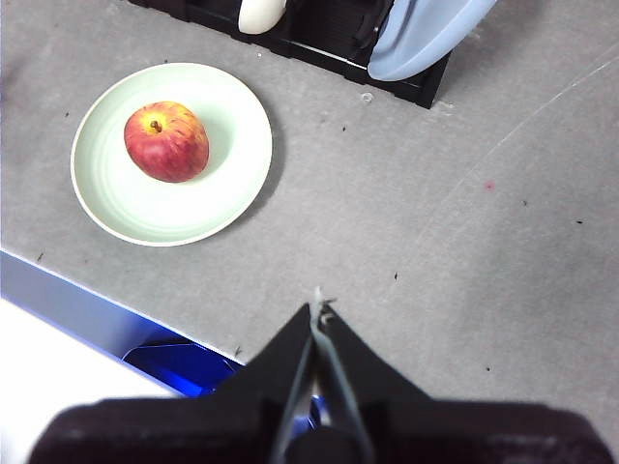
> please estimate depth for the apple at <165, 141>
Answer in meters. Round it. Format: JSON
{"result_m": 0.38}
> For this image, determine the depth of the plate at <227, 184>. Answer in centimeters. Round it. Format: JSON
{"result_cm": 44}
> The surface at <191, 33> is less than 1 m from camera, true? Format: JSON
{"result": true}
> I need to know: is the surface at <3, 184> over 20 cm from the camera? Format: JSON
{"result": true}
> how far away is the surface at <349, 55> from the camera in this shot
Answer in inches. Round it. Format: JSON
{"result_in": 18}
